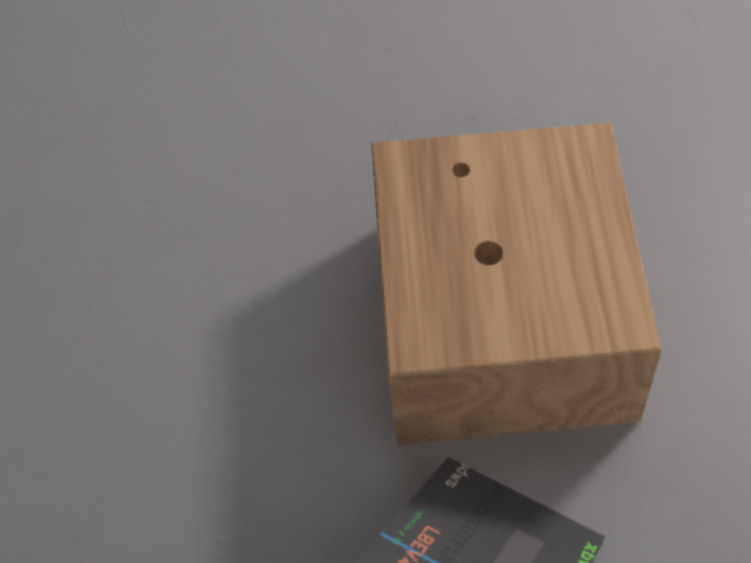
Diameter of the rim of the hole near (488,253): 0.7 centimetres
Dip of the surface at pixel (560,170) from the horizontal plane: 0 degrees
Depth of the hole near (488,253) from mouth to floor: 0.7 centimetres
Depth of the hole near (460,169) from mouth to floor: 0.3 centimetres
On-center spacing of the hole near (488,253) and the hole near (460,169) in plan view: 2.6 centimetres
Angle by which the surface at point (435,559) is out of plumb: 54 degrees
